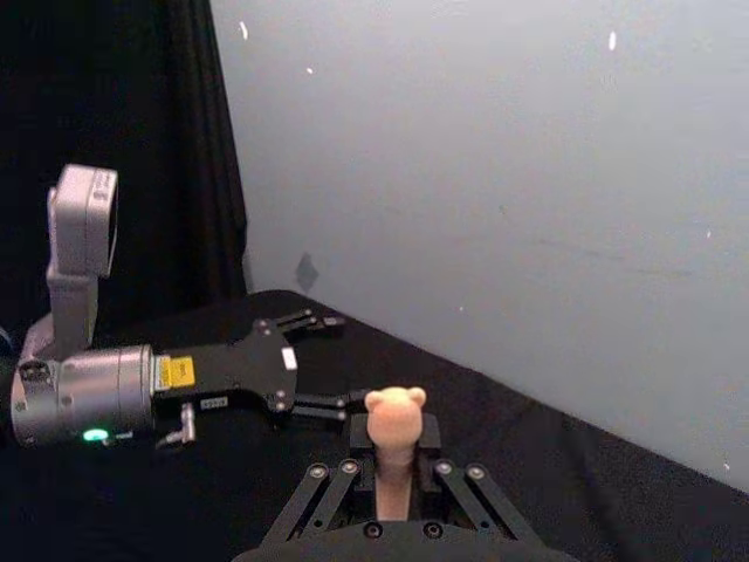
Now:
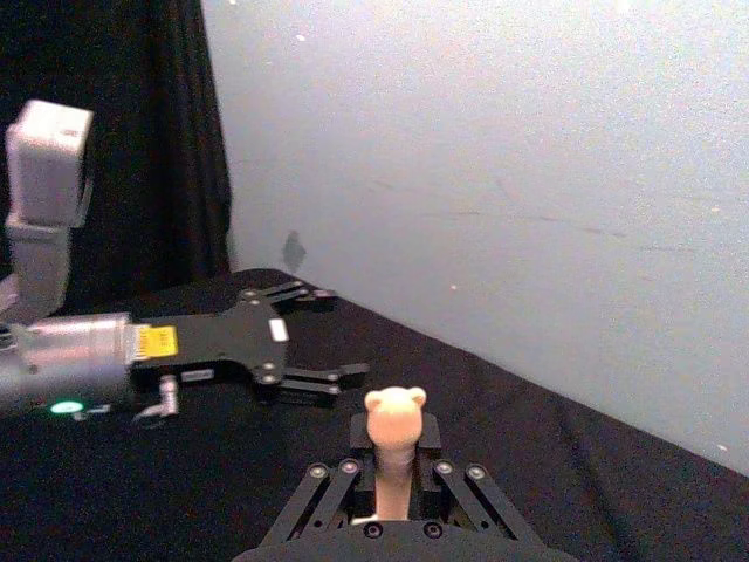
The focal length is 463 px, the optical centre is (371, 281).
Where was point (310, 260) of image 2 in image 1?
[323, 281]
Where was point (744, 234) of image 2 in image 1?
[736, 258]
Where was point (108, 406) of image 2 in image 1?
[133, 432]
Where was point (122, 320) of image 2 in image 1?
[145, 352]
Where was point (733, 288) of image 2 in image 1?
[728, 310]
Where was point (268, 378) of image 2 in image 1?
[280, 406]
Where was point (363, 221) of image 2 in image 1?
[372, 244]
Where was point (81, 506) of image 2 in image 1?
[108, 525]
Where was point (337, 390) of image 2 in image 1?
[345, 415]
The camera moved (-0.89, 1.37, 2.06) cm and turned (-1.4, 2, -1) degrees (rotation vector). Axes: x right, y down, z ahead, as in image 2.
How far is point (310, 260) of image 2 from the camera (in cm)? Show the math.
In image 1: (323, 281)
Lens distortion: small
Without the rotation = (323, 281) rotated by (1.4, -2, 1) degrees = (307, 269)
Parallax in y = 269 - 260 = 9 px, too small to triangulate
Depth ~ 76.3 cm
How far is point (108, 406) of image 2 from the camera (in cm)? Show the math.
In image 1: (133, 432)
Lens distortion: small
Without the rotation = (133, 432) rotated by (1.4, -2, 1) degrees = (112, 418)
Parallax in y = 418 - 406 = 12 px
Pixels from centre = 418 - 281 = 137 px
Depth = (focal length * move down - pixels from centre * move ahead) / parallax = (463 * 1.37 - 137 * 2.06) / 12 = (634.31 - 282.22) / 12 = 352.09 / 12 = 29.3 cm
